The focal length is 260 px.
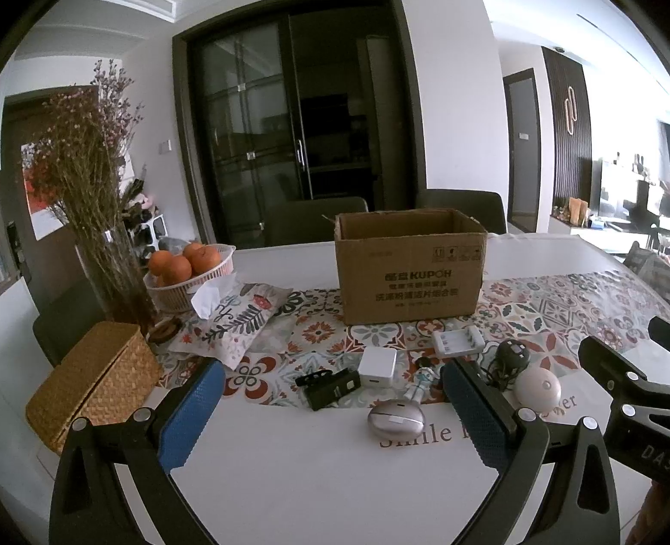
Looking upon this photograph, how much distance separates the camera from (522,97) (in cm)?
222.3

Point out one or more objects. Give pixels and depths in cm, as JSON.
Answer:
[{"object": "white basket", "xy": [174, 293], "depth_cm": 48.9}]

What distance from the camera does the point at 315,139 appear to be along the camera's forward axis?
1547mm

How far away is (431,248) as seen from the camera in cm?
34.8

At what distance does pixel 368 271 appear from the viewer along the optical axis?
1.222 ft

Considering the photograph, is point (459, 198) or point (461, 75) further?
point (461, 75)

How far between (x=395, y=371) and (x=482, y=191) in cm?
86.6

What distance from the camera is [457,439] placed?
0.221 metres

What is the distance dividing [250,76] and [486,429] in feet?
6.321

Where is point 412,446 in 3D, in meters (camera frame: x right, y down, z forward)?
(0.082, 0.183, 0.226)

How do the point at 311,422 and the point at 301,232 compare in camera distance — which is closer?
the point at 311,422

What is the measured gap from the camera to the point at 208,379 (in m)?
0.089

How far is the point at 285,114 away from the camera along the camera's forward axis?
1436 mm

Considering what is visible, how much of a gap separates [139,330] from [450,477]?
1.475ft

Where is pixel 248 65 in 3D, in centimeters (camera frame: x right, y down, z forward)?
(-56.3, -137.2, 126.9)

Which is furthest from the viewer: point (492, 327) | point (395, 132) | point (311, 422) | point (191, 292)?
point (395, 132)

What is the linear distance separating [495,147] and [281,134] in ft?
4.467

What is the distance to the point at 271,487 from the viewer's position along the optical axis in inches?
7.74
